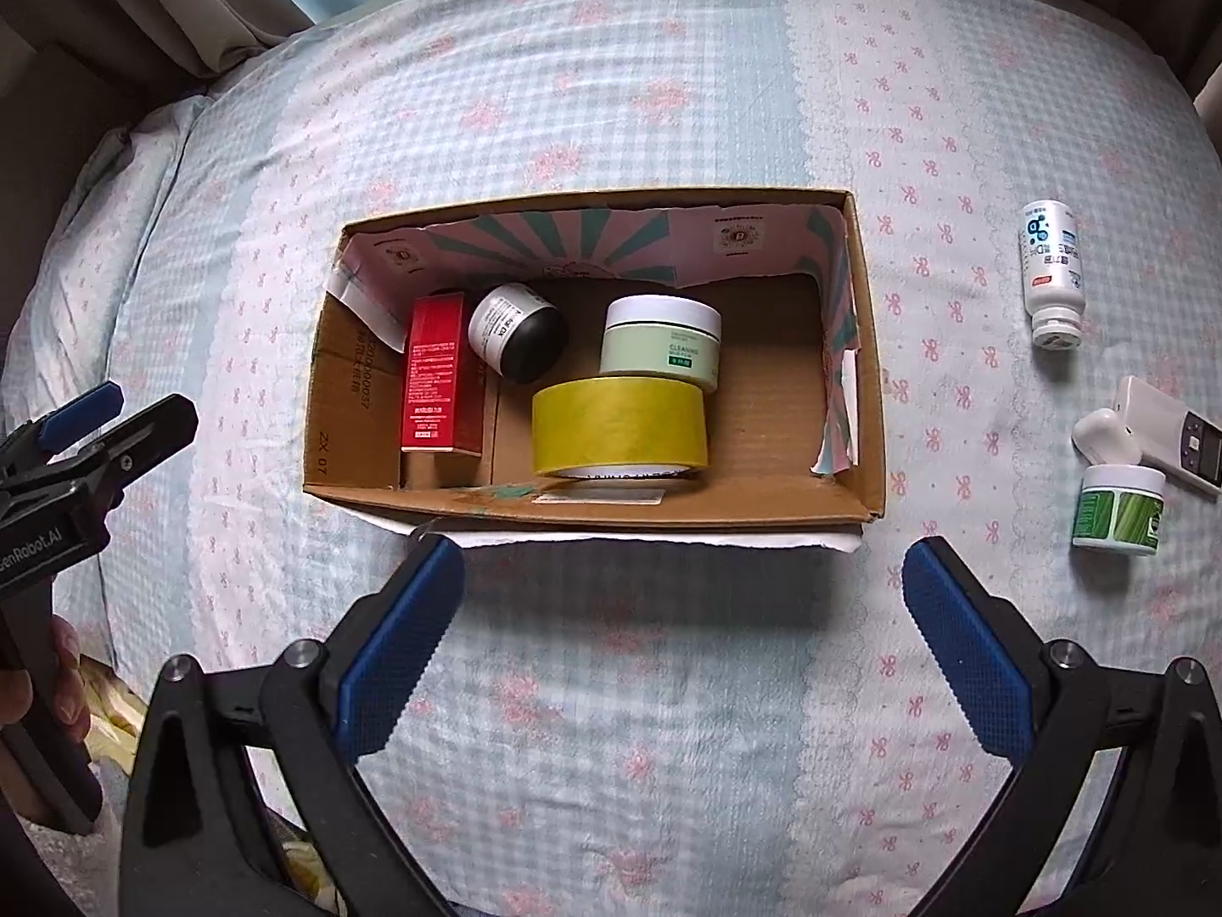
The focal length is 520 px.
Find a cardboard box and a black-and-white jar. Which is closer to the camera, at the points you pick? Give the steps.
Cardboard box: pixel (595, 502), depth ≈ 25.4 cm
Black-and-white jar: pixel (518, 332), depth ≈ 30.0 cm
Comparison: 25.4 < 30.0
Closer to the camera: cardboard box
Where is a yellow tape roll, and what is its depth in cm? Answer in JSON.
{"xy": [620, 427], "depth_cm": 24.7}
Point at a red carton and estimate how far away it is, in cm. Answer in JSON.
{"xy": [435, 374], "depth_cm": 30.9}
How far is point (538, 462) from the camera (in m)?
0.268
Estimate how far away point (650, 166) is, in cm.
37.3
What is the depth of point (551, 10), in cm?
42.8
